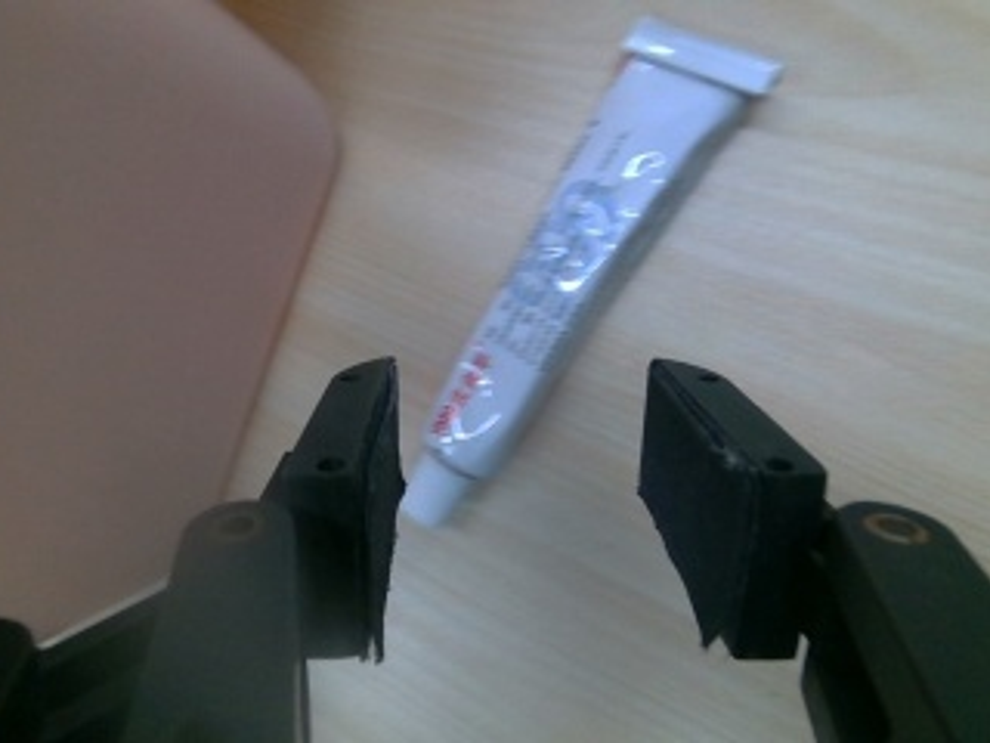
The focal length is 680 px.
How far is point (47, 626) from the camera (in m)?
0.149
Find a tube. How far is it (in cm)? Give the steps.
Position in the image: (586, 227)
Opposite edges: (428, 440), (714, 40)
Span in the image = √((714 − 428)² + (440 − 40)²) = 492 px
Real span ≈ 11.4 cm
Depth = focal length × real span ÷ span in the image = 680 × 11.4 ÷ 492 = 15.8 cm
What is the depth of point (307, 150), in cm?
17.2
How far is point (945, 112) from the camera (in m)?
0.150
